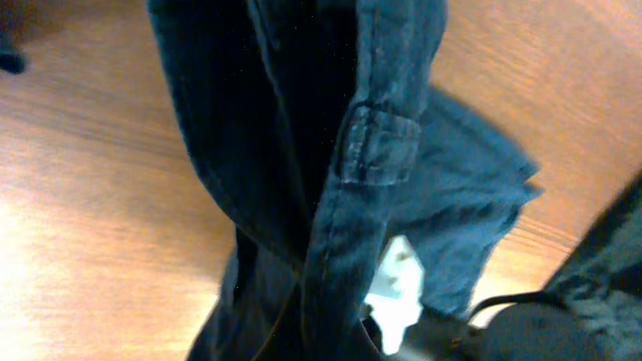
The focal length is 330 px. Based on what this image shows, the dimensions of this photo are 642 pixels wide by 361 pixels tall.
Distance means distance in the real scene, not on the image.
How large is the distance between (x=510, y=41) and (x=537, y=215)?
0.238 meters

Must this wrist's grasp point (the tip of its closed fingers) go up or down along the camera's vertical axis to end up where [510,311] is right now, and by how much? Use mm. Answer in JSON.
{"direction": "down", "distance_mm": 35}

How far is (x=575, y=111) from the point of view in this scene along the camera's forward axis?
39.7cm

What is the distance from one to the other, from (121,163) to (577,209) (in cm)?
56.5

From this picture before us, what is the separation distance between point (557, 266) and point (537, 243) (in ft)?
0.267

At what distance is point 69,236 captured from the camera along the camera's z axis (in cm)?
23.6

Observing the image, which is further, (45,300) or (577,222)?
(577,222)

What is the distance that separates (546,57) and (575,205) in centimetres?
23.3

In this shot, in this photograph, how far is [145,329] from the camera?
0.922 feet

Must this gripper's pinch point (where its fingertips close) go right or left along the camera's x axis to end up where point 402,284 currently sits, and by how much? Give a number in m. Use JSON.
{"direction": "right", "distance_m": 0.056}

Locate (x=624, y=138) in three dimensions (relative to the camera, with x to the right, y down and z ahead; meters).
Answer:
(0.423, -0.060, 0.451)

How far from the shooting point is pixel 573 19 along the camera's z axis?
348mm

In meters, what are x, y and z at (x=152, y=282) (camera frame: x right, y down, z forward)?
(-0.141, 0.084, 0.270)

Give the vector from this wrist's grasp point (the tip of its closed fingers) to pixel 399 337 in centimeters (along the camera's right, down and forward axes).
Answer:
(5.8, 8.2, 14.5)

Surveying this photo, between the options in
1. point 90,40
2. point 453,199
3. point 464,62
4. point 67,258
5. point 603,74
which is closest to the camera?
point 90,40

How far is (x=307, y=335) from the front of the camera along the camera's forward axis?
0.064m

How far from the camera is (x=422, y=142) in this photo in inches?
12.96

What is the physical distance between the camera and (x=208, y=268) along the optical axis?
28.5cm

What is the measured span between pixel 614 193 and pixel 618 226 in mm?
51

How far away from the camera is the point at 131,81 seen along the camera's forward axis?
0.723 ft

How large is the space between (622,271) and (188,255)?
64.6 centimetres

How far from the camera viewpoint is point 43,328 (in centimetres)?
25.0

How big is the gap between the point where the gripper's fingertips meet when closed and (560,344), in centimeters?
14.1

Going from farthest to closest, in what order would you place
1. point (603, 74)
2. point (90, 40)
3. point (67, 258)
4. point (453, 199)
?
point (603, 74) > point (453, 199) > point (67, 258) > point (90, 40)

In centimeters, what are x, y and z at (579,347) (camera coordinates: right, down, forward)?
(12.4, 8.0, 15.5)

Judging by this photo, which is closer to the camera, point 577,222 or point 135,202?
point 135,202

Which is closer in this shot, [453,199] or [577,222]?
[453,199]
